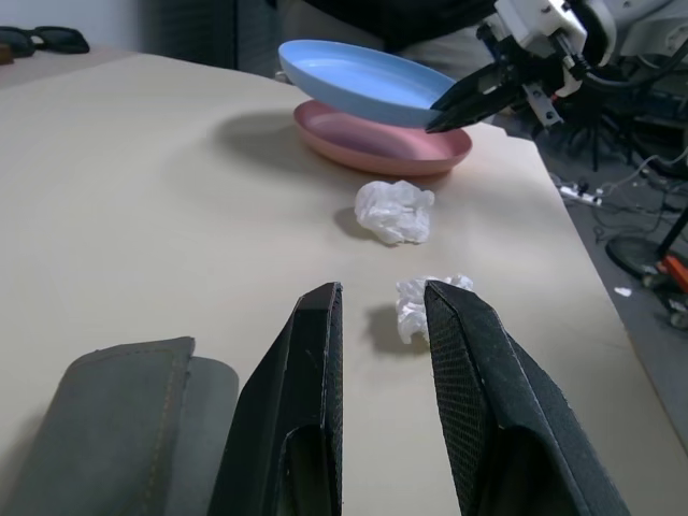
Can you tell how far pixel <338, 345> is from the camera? 7.9 cm.
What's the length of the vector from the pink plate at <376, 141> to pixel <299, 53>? 11.8 cm.
